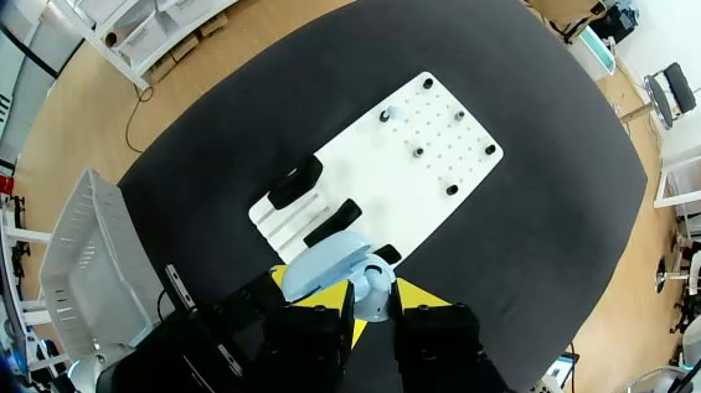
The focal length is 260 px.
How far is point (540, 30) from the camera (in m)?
0.408
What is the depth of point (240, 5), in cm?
116.0
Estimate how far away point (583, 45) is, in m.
1.387
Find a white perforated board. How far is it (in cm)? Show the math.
Position in the image: (374, 167)
Edges: (336, 137), (422, 240)
Apparent span = √((422 − 336)² + (240 − 137)²) = 134 px
Actual span ≈ 15.6 cm
Depth = focal length × actual span / apparent span = 260 × 15.6 / 134 = 30.3 cm
